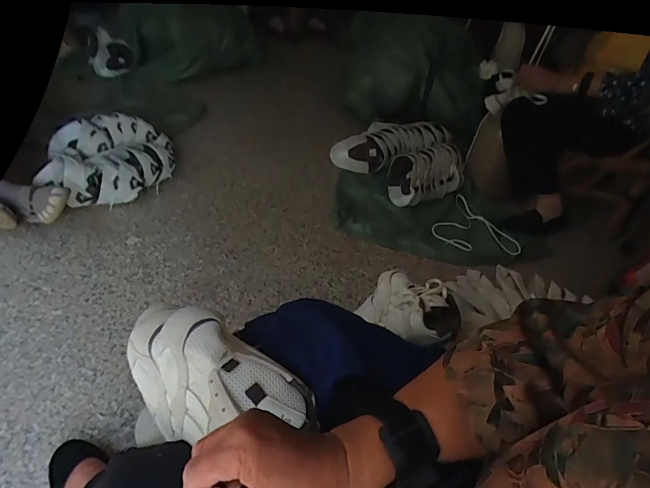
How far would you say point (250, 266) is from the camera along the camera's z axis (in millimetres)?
1169

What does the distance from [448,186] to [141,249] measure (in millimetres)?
1129

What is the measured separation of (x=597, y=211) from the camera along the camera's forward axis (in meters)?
1.380

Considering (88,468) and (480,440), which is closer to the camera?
(480,440)

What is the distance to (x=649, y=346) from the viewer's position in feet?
0.735

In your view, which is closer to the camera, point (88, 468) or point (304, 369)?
point (304, 369)

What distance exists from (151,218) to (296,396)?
1.065 m

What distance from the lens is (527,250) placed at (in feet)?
4.172

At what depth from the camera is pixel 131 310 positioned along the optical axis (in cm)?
101.5

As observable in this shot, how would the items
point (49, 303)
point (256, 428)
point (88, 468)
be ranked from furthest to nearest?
point (49, 303) > point (88, 468) > point (256, 428)

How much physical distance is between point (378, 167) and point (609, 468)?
5.266 ft

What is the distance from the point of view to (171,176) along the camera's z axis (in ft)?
4.792

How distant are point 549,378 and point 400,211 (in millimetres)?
1240

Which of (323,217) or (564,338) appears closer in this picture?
(564,338)

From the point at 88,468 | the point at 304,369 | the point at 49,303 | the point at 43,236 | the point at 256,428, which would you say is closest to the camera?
the point at 256,428

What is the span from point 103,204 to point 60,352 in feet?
1.822

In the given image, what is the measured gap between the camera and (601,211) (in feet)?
4.522

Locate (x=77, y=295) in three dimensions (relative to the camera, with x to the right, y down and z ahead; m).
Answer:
(-0.644, 0.134, 1.036)

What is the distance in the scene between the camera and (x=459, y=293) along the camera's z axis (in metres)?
1.022

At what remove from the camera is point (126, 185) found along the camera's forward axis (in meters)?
1.305

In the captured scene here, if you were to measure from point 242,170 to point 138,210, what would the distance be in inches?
17.19

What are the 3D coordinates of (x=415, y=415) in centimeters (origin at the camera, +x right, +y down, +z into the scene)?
(6.5, 12.3, 28.5)

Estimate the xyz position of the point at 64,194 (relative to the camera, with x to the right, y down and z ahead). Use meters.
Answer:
(-0.698, -0.132, 1.068)
